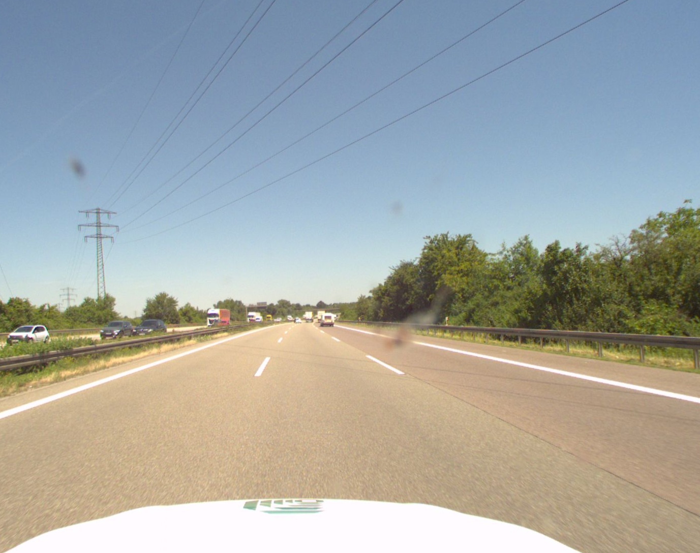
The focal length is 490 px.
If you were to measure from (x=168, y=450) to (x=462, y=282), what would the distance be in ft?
139

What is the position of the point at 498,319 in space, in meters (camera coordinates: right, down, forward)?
(9.39, 2.88, 33.83)

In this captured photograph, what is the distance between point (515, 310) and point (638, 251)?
22.6ft

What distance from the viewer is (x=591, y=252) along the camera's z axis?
29.0m

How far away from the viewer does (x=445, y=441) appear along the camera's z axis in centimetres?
589

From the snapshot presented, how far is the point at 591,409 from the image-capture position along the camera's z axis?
25.9ft

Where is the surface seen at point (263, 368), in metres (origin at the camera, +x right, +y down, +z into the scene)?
(-2.60, 2.68, 14.13)

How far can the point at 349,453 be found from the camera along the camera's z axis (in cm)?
534

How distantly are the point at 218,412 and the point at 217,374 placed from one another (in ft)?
17.2

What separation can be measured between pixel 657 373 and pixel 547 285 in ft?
60.8

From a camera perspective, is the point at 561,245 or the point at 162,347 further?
the point at 561,245

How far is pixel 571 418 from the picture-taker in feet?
23.9

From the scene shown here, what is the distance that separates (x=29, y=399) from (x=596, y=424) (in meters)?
9.59

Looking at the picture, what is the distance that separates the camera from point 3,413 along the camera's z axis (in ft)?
24.0

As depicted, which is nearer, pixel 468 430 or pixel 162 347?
pixel 468 430

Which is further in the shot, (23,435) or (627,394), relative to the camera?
(627,394)

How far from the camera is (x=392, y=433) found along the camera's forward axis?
625 centimetres

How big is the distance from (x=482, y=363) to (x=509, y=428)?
8714 mm

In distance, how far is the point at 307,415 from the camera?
7287 millimetres

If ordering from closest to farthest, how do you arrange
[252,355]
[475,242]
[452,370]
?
1. [452,370]
2. [252,355]
3. [475,242]

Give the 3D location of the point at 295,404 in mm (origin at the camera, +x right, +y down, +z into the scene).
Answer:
(-964, 2172, 8251)

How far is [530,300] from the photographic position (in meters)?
32.0

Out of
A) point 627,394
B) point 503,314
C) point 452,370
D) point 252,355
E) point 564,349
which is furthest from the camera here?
point 503,314
